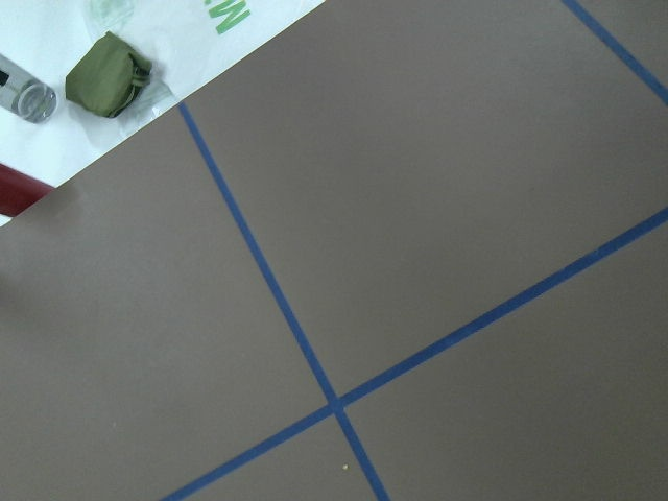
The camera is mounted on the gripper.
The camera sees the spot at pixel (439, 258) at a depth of 0.452 metres.
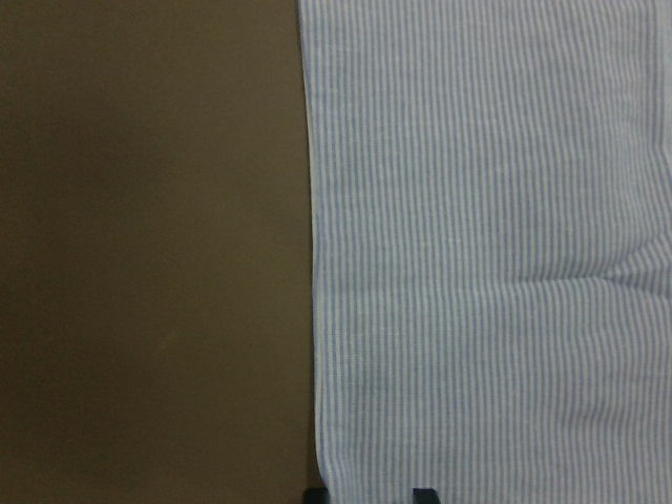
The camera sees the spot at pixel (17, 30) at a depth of 0.165 metres.
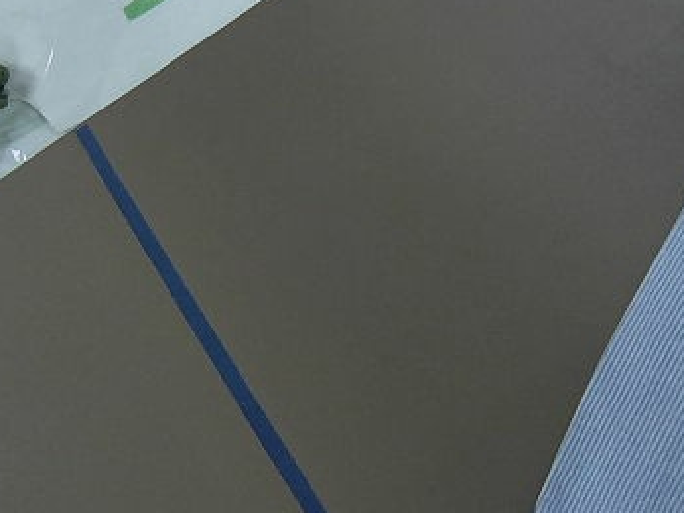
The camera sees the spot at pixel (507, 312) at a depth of 0.487 metres.
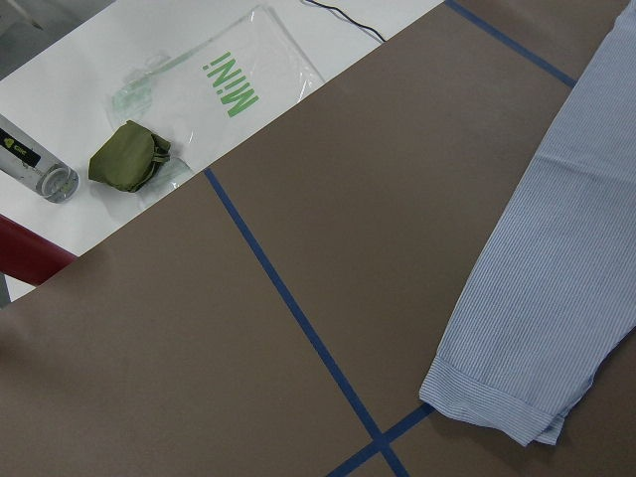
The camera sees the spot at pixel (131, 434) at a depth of 0.486 metres.
